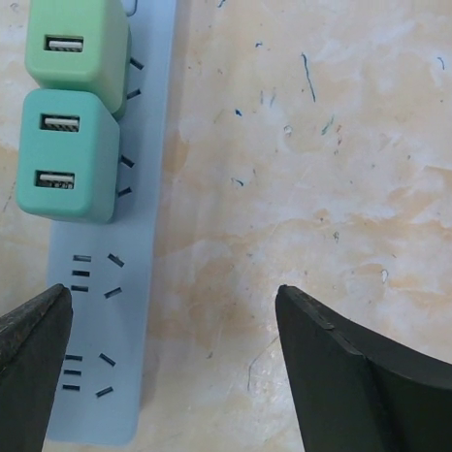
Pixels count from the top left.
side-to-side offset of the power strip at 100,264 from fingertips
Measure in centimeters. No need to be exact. Left: 3 centimeters.
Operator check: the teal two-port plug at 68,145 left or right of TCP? Left.
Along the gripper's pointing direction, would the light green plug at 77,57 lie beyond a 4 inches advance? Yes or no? No.
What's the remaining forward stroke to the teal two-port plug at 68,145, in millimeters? 26 millimeters.
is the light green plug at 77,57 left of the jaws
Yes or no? Yes.
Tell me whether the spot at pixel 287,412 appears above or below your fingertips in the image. Below.
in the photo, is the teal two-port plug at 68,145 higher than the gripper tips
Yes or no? Yes.
